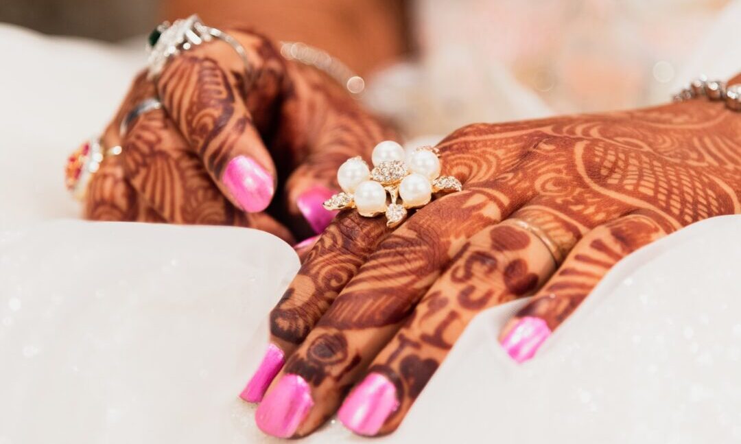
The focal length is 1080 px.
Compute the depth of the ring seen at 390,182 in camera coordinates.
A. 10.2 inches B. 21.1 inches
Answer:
A.
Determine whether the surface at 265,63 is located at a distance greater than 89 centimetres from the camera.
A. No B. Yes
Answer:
A.
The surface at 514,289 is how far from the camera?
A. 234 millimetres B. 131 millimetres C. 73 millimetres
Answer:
A.
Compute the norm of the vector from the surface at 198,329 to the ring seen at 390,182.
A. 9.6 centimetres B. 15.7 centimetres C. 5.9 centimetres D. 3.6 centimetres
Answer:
C.
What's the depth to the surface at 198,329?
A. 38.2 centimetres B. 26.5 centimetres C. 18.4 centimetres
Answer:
B.
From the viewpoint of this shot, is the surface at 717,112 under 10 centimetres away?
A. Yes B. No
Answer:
B.
